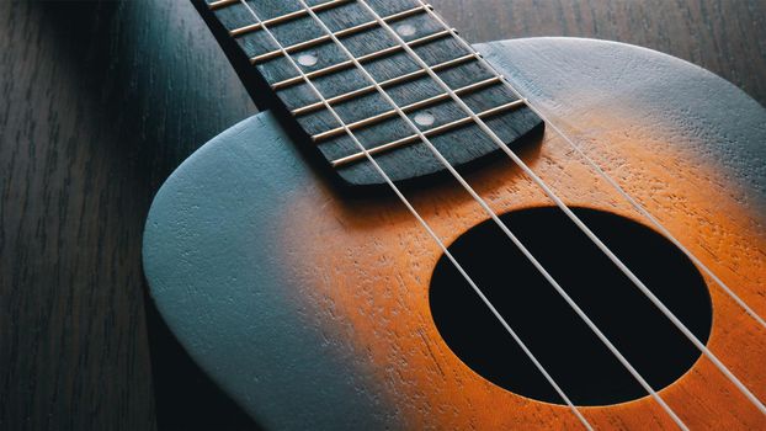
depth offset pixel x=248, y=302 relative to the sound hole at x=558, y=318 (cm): -3.8
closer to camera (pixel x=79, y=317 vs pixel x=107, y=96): pixel x=79, y=317
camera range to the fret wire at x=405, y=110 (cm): 26.9
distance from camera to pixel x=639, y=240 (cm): 25.3
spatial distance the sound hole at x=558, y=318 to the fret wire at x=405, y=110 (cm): 5.5
